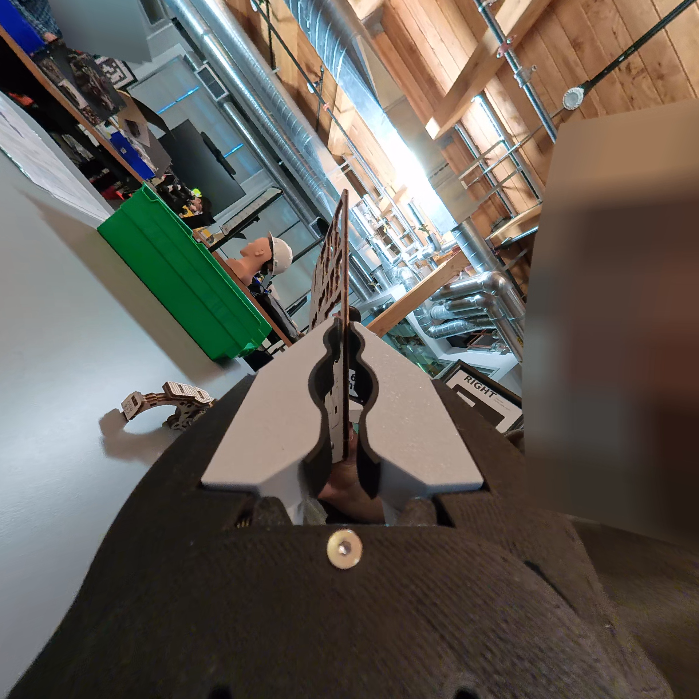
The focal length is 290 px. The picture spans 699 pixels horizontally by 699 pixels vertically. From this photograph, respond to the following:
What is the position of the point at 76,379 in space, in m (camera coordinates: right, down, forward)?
(-0.185, 0.021, 0.199)

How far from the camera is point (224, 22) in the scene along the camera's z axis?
3.934 metres

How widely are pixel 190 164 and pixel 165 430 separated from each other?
6.116 meters

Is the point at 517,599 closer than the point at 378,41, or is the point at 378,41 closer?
the point at 517,599

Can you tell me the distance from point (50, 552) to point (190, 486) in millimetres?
118

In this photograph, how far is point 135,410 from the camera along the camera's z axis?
0.686ft

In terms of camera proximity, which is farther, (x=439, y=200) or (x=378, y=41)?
(x=378, y=41)

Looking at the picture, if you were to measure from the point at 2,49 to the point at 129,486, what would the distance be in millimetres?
2797

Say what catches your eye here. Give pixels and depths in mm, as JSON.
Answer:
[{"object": "thin laser-cut wooden parts sheet", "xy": [335, 264], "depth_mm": 175}, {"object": "green bin", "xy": [181, 272], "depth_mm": 467}]

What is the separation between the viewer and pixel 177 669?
38mm

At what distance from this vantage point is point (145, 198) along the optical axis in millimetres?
451

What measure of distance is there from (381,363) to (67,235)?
17.67 inches

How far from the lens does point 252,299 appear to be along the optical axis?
5.635ft

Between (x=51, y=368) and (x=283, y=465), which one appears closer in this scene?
(x=283, y=465)

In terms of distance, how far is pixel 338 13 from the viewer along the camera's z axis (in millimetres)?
2266

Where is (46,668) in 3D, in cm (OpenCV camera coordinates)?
(-4.2, 4.4, 4.1)

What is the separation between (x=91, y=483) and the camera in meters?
0.156

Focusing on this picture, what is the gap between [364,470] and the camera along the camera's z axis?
7.6cm
